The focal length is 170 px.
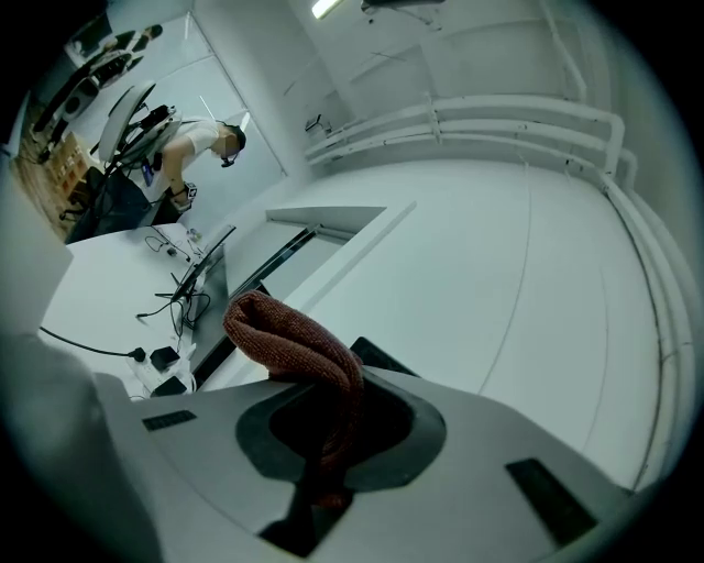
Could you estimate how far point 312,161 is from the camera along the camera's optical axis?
227.3 centimetres

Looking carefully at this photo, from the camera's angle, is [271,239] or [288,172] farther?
[288,172]

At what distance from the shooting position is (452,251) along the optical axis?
44.8cm

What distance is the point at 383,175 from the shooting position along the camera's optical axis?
49.28 inches

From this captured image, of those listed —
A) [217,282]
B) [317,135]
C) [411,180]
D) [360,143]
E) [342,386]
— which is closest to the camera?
[342,386]

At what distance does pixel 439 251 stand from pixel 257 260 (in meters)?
1.433

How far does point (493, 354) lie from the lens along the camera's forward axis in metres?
0.243

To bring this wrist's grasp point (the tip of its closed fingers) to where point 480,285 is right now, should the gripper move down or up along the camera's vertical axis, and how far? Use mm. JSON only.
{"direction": "up", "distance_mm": 47}

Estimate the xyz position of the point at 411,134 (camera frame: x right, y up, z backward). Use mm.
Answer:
(557, 1300, -1116)

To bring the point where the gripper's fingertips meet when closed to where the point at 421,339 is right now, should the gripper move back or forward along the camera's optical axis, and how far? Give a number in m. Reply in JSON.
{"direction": "forward", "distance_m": 0.219}

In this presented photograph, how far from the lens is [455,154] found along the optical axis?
106.2cm

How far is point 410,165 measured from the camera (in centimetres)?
123.2

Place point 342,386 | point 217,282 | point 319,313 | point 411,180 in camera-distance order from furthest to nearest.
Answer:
point 411,180
point 217,282
point 319,313
point 342,386

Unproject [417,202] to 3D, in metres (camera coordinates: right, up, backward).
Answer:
(0.330, 0.383, -0.716)

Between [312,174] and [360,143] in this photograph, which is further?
[312,174]

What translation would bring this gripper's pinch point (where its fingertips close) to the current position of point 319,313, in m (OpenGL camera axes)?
(-0.079, -0.039, -0.379)

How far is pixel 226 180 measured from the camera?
5.885 feet

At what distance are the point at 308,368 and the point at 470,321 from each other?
1.187ft

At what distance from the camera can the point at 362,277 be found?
0.519m

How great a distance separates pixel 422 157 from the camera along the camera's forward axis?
130.9 centimetres

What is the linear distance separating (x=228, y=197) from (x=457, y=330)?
280.8 centimetres

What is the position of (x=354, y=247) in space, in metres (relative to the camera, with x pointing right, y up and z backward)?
(0.024, 0.128, -0.599)

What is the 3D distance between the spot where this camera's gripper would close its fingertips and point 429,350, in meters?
0.275

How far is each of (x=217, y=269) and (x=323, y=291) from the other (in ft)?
3.236

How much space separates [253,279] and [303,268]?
0.456m

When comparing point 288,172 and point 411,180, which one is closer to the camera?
point 411,180

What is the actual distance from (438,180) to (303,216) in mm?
1128
